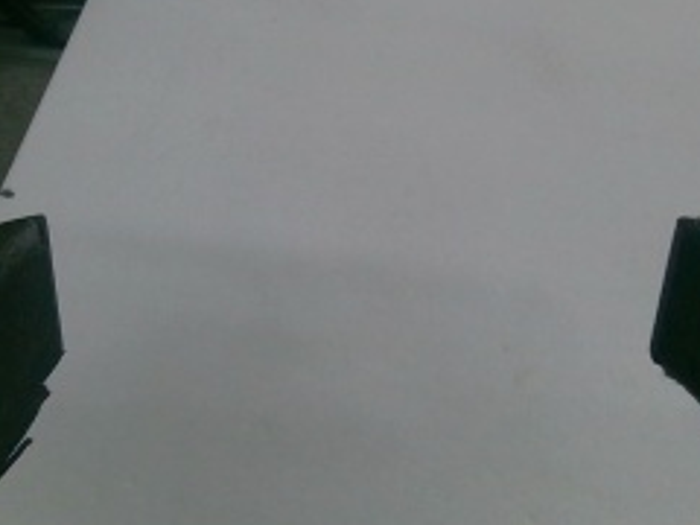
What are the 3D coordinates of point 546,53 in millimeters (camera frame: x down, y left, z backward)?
(-96, -90, -296)

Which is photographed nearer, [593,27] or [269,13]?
[269,13]

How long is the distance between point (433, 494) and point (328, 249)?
3.03 inches

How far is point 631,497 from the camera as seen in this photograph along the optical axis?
0.551ft

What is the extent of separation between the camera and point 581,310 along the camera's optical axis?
0.666ft

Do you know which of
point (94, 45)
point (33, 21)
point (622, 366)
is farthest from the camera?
point (33, 21)

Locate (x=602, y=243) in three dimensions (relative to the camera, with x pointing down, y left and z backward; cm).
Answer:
(-0.7, -8.5, -22.4)

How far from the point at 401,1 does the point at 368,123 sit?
9.6 cm

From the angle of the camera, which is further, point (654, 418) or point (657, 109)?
point (657, 109)

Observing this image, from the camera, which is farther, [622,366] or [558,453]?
[622,366]

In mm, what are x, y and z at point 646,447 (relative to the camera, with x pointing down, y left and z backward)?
(49, -78, -178)

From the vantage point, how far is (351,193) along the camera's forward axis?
0.215 metres

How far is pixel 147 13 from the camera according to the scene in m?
0.258

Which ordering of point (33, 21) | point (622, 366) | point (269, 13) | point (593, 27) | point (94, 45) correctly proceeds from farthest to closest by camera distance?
1. point (33, 21)
2. point (593, 27)
3. point (269, 13)
4. point (94, 45)
5. point (622, 366)

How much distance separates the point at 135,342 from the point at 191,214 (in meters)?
0.048

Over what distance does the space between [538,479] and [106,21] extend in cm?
22.9

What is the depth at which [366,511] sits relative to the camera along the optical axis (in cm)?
15.1

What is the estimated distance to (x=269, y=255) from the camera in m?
0.192

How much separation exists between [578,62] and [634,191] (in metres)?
0.082

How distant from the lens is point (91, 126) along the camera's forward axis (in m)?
0.210

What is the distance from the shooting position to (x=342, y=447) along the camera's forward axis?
159 millimetres

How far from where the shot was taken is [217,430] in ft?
0.509

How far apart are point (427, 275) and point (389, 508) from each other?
0.073 meters
